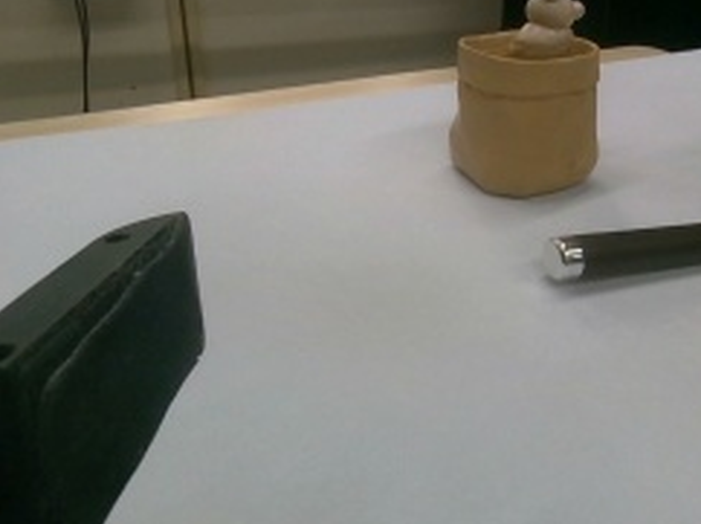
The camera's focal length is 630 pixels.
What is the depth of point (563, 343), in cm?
24.0
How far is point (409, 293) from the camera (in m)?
0.264
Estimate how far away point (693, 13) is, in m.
1.200
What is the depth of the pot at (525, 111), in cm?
33.8
